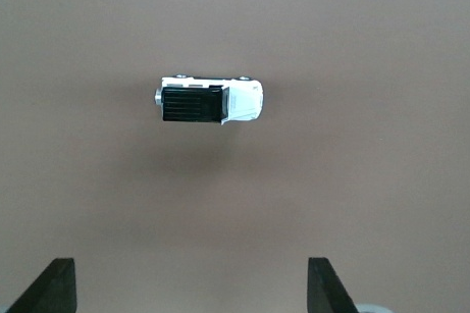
### Give a pixel on the jeep, and its distance along the optical axis in cm. If it isn't there, say 'not visible'.
210,102, 46 centimeters

